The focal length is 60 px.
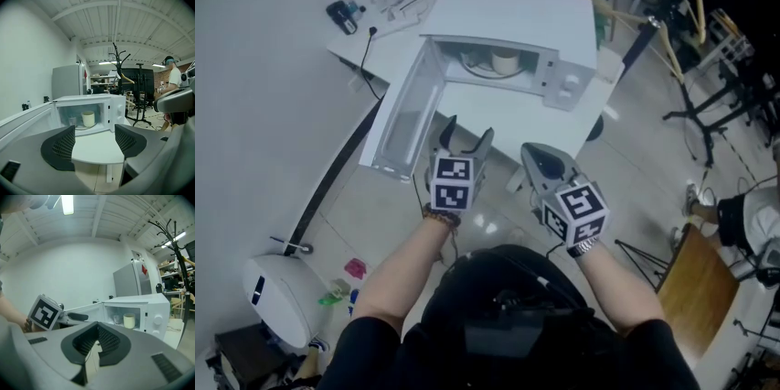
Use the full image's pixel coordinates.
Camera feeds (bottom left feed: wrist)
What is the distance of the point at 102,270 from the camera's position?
4.072 ft

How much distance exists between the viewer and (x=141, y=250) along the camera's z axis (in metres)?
1.423

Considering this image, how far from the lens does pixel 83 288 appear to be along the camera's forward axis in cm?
112.5

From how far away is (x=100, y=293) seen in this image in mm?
1196

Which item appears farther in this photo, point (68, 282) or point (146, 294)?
point (68, 282)

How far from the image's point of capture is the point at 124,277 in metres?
0.943

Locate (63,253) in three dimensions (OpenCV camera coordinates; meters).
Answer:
(-0.799, -0.914, 1.074)

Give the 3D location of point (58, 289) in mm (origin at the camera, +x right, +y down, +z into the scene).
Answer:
(-775, -48, 1014)

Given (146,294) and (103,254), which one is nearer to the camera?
(146,294)

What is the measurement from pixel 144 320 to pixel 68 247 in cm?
179.3

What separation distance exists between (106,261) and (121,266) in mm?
410

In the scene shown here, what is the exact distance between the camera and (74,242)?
115.2 cm

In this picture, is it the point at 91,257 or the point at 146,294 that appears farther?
the point at 91,257

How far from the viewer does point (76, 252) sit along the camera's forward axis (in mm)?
1143

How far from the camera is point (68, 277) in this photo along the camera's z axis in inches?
42.28

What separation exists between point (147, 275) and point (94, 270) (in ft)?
3.501

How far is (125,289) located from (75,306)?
38.54 inches

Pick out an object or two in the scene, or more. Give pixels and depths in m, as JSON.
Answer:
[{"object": "cup", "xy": [129, 320], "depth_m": 0.331}]
